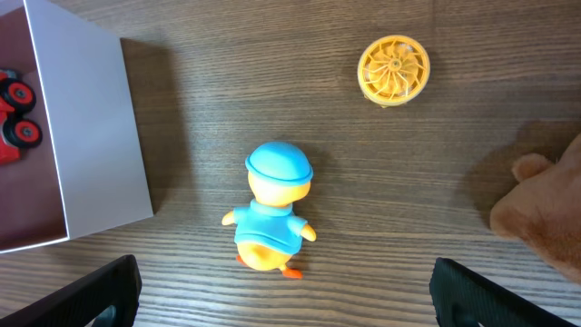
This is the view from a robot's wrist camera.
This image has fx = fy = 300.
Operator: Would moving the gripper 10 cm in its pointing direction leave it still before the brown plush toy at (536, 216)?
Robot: No.
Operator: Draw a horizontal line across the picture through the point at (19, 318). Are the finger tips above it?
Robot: Yes.
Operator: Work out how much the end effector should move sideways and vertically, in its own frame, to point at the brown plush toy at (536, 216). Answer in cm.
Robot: 15.1 cm right and 3.3 cm down.
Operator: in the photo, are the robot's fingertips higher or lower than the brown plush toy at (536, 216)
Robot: Lower.
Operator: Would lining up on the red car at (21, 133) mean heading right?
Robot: No.
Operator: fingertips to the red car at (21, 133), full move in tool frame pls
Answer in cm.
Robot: 28.5 cm left, 2.9 cm down and 22.1 cm forward.
